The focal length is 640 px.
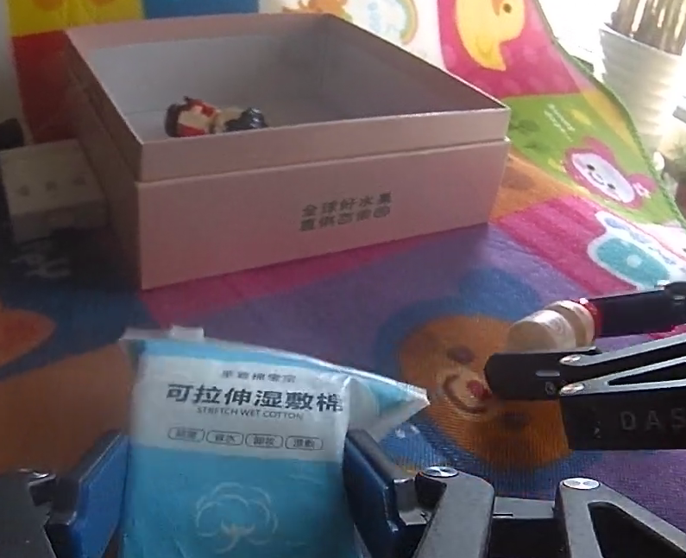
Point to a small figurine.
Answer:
[216, 120]

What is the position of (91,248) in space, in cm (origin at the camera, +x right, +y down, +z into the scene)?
(-11.7, -1.5, 28.6)

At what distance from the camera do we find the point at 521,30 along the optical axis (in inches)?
26.16

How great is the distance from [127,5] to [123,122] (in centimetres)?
22.1

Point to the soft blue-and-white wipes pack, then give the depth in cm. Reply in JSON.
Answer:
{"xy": [239, 478], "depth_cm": 12.8}

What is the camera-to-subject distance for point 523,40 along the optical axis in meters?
0.666

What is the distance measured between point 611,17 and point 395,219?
1687 mm

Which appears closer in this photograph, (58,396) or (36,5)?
(58,396)

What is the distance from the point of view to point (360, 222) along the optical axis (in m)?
0.303

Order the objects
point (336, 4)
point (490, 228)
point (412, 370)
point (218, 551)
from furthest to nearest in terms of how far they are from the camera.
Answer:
point (336, 4)
point (490, 228)
point (412, 370)
point (218, 551)

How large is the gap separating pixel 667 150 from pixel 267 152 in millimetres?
1757

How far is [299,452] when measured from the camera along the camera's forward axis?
0.438 ft

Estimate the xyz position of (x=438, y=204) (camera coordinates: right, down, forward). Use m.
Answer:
(0.049, -0.038, 0.324)

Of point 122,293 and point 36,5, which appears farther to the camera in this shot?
point 36,5

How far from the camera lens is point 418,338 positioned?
268mm

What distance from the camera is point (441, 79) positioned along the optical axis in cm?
35.9

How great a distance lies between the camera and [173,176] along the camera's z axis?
9.49 inches

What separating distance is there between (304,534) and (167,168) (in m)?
0.160

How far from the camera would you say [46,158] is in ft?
1.033

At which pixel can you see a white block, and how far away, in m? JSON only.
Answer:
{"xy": [52, 187], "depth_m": 0.293}
